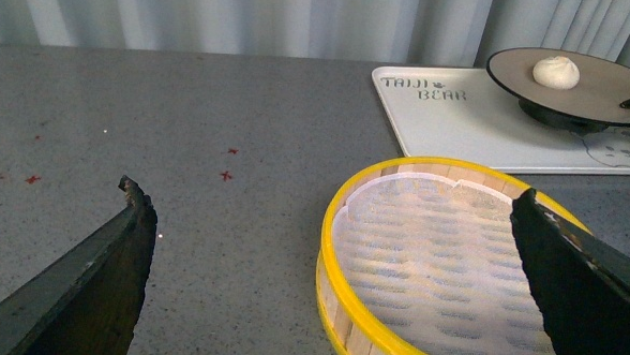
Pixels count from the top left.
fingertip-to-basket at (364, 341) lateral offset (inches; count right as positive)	1.4
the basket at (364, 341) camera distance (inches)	10.2
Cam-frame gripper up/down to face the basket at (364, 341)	down
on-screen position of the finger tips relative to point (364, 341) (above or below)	above
